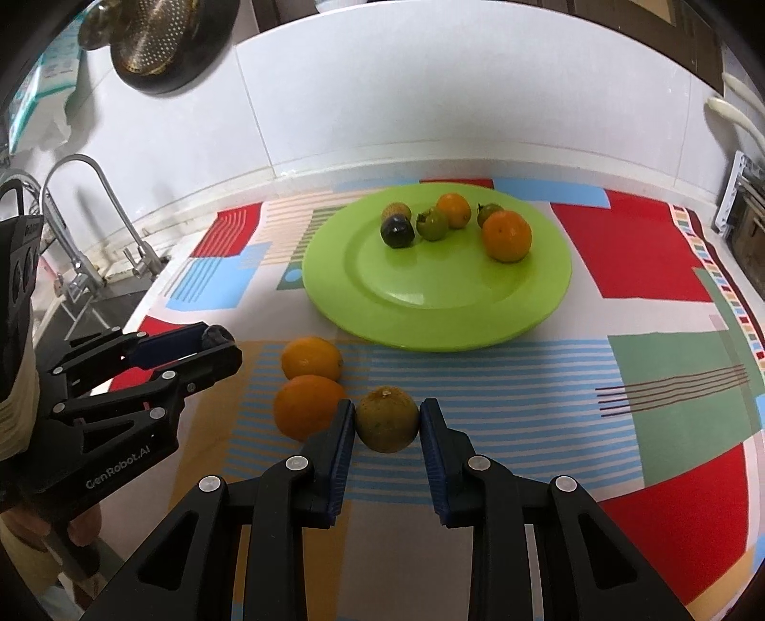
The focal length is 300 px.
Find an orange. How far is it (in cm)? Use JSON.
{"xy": [506, 236], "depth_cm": 19.8}
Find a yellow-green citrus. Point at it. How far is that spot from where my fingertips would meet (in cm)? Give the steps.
Where the fingertips would meet: at (389, 409), depth: about 12.9 cm
Yellow-green citrus: at (387, 419), depth: about 10.7 cm
Ahead = object depth - fingertip depth = 10.7 - 12.9 = -2.2 cm
Right of the fingertips: about -0.1 cm
Down from the fingertips: about -0.2 cm
Straight-line distance = sqrt(ahead^2 + right^2 + down^2) = sqrt((-2.2)^2 + (-0.1)^2 + (-0.2)^2) = 2.2 cm
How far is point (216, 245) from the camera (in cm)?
31.9
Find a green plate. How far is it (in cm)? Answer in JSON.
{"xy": [430, 305], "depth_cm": 20.1}
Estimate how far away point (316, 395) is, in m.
0.137
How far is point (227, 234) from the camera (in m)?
0.332
